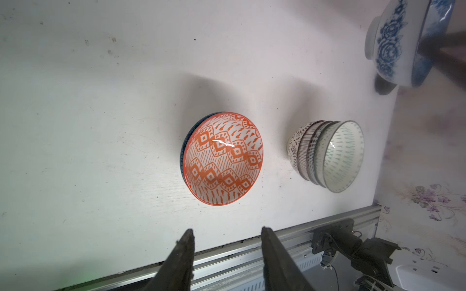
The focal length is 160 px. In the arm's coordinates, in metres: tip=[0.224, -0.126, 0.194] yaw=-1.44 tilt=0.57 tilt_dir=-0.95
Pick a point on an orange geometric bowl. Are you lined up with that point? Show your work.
Orange geometric bowl: pixel (222, 154)
Going straight down, the gripper lands at: (183, 172)
Gap right in the image: about 0.074 m
Gap up in the image: about -0.002 m
Image right, in the arm's axes = (cos(yaw), sin(yaw)) = (cos(-1.44), sin(-1.44)) = (0.130, -0.991)
Image up, in the arm's axes = (-sin(yaw), cos(yaw)) = (0.991, 0.130)
Move = gap right * image right + gap up * image up = 0.074 * (0.130, -0.991) + (-0.002) * (0.991, 0.130) = (0.008, -0.074) m
New position = tip + move = (0.224, -0.126) + (0.008, -0.074) = (0.232, -0.200) m
Length of the move = sqrt(0.008^2 + (-0.074)^2) = 0.074 m
Lined up (within 0.02 m)? 0.074 >= 0.02, so no
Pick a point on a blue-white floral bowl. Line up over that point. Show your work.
Blue-white floral bowl: pixel (410, 20)
Going straight down, the gripper lands at: (183, 172)
Gap right in the image: about 0.194 m
Gap up in the image: about 0.144 m
Image right, in the arm's axes = (cos(yaw), sin(yaw)) = (cos(-1.44), sin(-1.44)) = (0.130, -0.991)
Image up, in the arm's axes = (-sin(yaw), cos(yaw)) = (0.991, 0.130)
Move = gap right * image right + gap up * image up = 0.194 * (0.130, -0.991) + 0.144 * (0.991, 0.130) = (0.168, -0.174) m
New position = tip + move = (0.224, -0.126) + (0.168, -0.174) = (0.392, -0.300) m
Length of the move = sqrt(0.168^2 + (-0.174)^2) = 0.242 m
Lined up already (within 0.02 m)? 0.242 >= 0.02, so no
